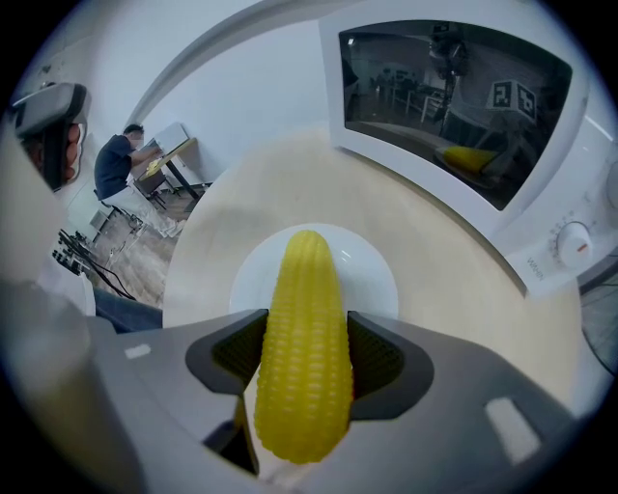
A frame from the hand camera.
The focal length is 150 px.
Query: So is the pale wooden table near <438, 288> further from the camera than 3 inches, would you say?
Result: yes
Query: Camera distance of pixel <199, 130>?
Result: 43 inches
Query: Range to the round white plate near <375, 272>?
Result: 5 inches
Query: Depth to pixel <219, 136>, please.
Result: 45 inches
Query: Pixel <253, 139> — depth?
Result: 44 inches
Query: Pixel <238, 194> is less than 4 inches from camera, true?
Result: no
